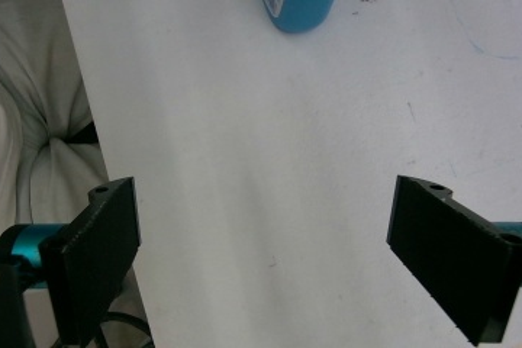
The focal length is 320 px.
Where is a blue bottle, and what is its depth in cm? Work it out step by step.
Position in the image: (297, 15)
Edges: (270, 16), (325, 16)
Span in pixels = 325 - 270 = 55 px
Actual span ≈ 4.1 cm
Distance from the camera = focal length * actual span / span in pixels = 320 * 4.1 / 55 = 23.9 cm
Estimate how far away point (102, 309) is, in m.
0.074
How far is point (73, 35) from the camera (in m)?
0.259
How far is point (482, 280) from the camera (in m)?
0.067
